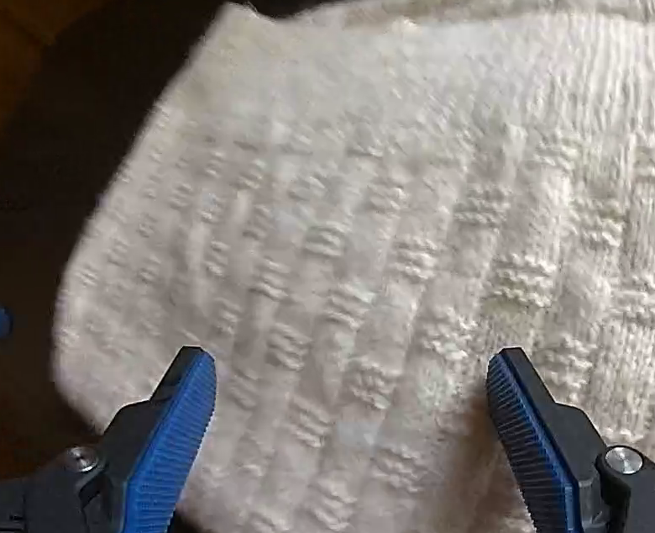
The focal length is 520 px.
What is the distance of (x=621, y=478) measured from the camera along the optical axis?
2.66 inches

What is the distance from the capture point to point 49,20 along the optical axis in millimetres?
890

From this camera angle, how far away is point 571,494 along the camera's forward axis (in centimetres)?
7.1

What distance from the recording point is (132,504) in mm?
70

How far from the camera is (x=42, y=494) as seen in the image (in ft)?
0.214
